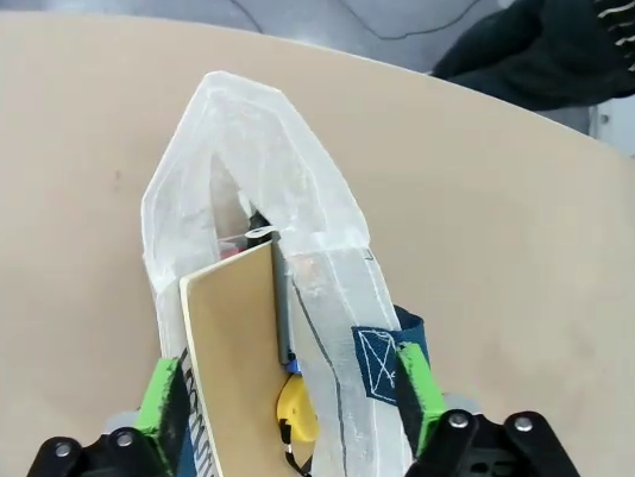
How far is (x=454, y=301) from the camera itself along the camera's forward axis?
0.449 meters

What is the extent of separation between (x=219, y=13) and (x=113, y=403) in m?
1.326

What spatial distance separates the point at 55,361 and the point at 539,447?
44.4 centimetres

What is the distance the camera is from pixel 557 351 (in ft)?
1.567

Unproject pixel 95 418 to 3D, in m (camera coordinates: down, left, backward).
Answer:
(0.186, 0.235, -0.383)

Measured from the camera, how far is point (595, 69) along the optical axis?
65.7 centimetres

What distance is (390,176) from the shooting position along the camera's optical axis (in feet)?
1.432

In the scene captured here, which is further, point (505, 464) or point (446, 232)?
point (446, 232)

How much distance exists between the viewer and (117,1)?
1251 millimetres

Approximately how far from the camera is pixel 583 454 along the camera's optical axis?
497 millimetres

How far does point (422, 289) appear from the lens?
1.452ft

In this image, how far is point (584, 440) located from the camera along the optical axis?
1.626ft

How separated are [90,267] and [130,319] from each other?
0.215ft

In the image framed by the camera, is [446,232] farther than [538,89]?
No

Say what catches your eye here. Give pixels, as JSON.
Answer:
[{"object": "flat tan package", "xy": [233, 363]}, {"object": "bag", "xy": [250, 162]}]

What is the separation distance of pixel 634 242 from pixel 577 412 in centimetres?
25.7

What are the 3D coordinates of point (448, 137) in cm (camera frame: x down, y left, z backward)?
(-11.2, -14.3, -44.7)

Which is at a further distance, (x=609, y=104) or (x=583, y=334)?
(x=609, y=104)
